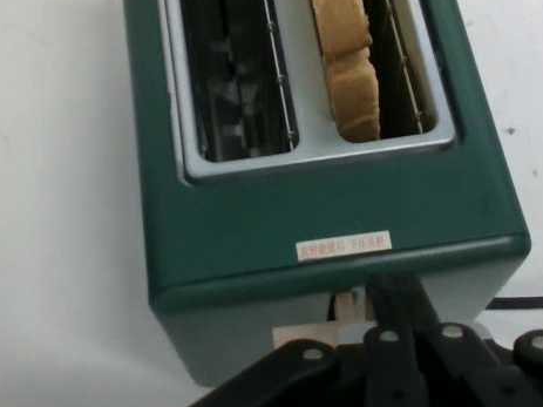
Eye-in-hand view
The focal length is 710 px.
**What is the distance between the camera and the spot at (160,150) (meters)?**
0.239 meters, roughly.

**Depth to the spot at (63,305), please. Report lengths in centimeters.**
Maybe 37.8 centimeters.

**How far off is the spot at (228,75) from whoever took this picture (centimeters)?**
Roughly 36.5 centimeters from the viewpoint.

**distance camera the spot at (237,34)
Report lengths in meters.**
It's 0.355 meters away.

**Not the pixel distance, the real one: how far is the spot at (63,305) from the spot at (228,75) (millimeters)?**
Around 149 millimeters, point to point.

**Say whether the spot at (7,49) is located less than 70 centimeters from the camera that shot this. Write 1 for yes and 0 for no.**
1

